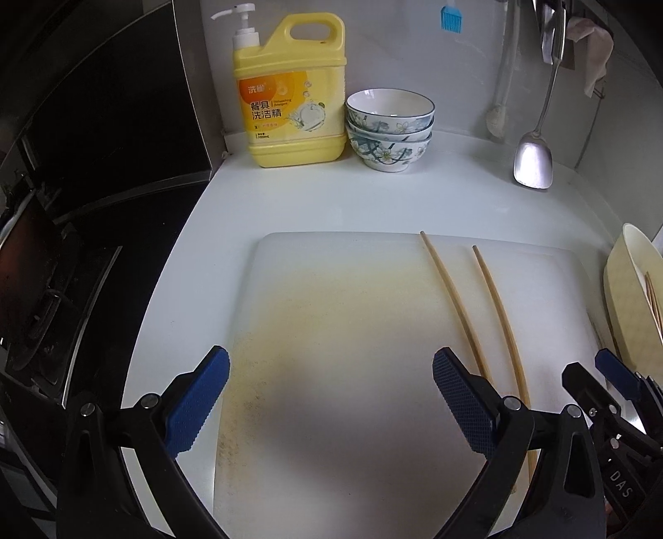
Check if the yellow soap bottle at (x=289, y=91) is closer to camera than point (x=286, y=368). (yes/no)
no
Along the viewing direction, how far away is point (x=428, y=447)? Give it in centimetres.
I'd estimate 12.3 centimetres.
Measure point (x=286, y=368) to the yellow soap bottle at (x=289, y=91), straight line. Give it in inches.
It's about 11.5 inches.
